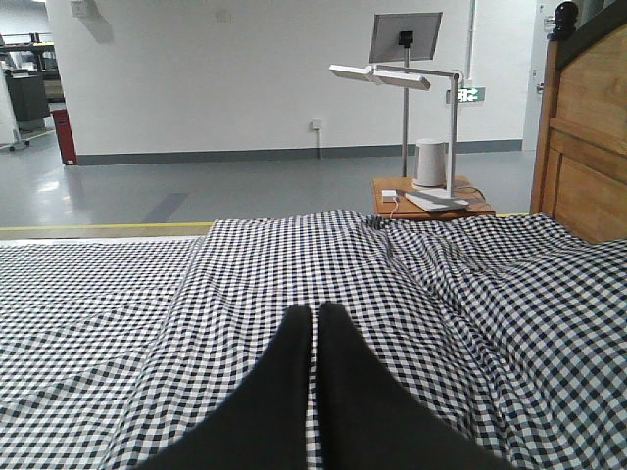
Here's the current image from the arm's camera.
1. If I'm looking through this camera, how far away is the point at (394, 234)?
around 1356 millimeters
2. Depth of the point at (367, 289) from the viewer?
around 963 millimeters
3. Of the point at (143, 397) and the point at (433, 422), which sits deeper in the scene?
the point at (143, 397)
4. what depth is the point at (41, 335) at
around 1017 millimeters
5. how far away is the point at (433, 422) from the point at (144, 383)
around 754 millimeters
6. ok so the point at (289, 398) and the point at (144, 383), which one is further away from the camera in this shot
the point at (144, 383)
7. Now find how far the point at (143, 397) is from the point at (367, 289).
around 453 millimeters
